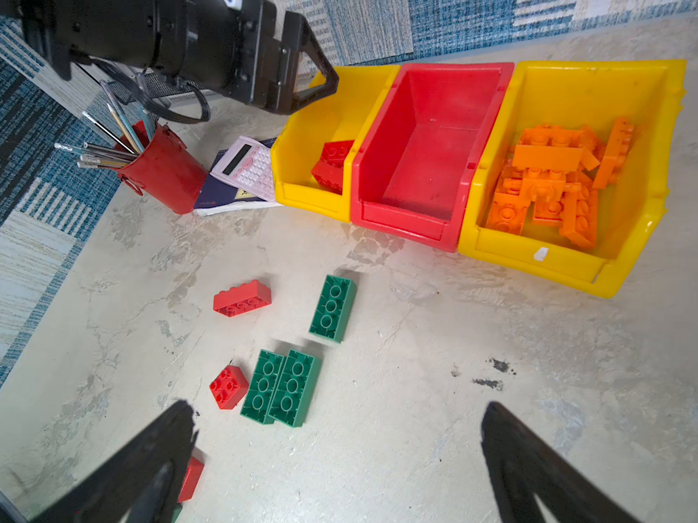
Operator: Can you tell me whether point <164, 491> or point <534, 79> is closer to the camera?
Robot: point <164, 491>
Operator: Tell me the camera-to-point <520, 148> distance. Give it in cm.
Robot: 26.1cm
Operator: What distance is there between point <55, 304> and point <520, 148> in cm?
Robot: 76.4cm
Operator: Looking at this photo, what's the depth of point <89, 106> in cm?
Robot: 61.0cm
